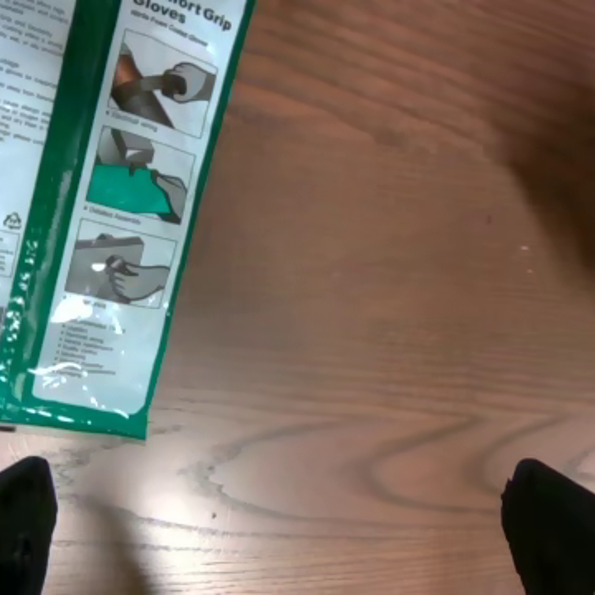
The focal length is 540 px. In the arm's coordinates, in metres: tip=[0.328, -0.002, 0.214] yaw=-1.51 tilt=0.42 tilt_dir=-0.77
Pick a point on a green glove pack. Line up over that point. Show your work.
Green glove pack: pixel (57, 199)
Where the gripper would land: (152, 294)
Offset right in the picture ≈ -0.045 m
Offset up in the picture ≈ 0.050 m
Picture right, in the arm's axes = (cos(yaw), sin(yaw)) = (cos(-1.51), sin(-1.51)) = (0.061, -0.998)
Picture up, in the arm's axes = (-sin(yaw), cos(yaw)) = (0.998, 0.061)
Move = offset right · picture right + offset up · picture up = -0.045 · (0.061, -0.998) + 0.050 · (0.998, 0.061) = (0.047, 0.048) m
Target = tip + move = (0.328, -0.002) + (0.047, 0.048) = (0.375, 0.046) m
Distance to move = √(0.047² + 0.048²) = 0.067 m
Lined up to begin with (within 0.02 m)? 0.067 ≥ 0.02, so no
